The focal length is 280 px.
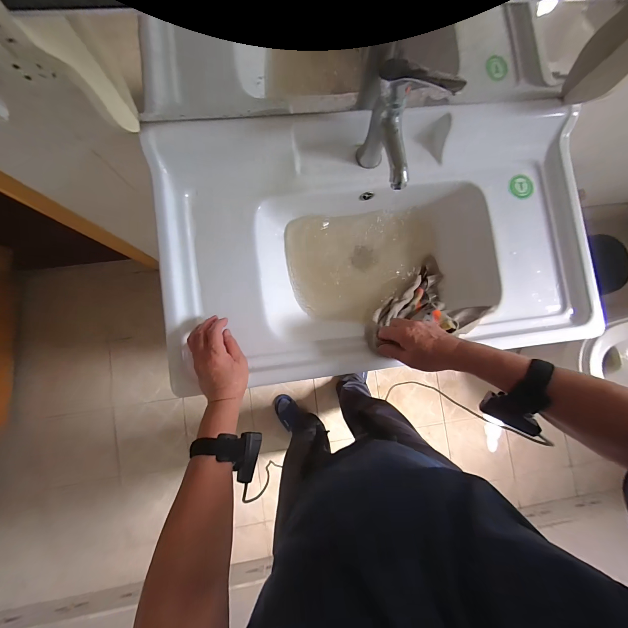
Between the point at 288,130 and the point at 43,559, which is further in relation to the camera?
the point at 43,559

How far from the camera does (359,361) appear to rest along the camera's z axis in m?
0.514

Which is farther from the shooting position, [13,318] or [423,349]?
[13,318]

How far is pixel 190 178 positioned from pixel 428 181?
0.480m

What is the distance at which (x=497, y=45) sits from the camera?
59.4 cm

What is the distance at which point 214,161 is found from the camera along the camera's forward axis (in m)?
0.516

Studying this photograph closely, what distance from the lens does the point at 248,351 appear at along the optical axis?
1.659 feet

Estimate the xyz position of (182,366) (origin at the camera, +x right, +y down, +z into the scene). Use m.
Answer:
(-0.226, 0.090, 0.486)

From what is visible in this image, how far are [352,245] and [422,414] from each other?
0.995 m

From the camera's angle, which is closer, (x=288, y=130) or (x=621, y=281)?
(x=288, y=130)

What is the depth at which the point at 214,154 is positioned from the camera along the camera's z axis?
1.677 feet

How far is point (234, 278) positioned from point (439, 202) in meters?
0.468

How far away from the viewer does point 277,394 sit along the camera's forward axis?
4.210ft

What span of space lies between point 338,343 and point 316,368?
63mm

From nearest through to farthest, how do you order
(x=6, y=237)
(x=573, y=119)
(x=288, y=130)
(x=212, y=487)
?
(x=212, y=487)
(x=288, y=130)
(x=573, y=119)
(x=6, y=237)

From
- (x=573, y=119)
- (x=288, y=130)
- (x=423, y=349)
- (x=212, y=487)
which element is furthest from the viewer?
(x=573, y=119)

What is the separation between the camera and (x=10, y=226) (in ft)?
3.674

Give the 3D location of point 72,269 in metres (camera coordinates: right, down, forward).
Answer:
(-1.083, -0.197, 1.267)

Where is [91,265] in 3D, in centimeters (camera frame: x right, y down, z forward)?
(-101.6, -22.2, 129.5)

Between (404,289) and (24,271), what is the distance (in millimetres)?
1518

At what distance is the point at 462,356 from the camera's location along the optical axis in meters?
0.399

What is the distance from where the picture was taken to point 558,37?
103.2cm

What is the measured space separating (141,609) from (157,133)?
629 mm
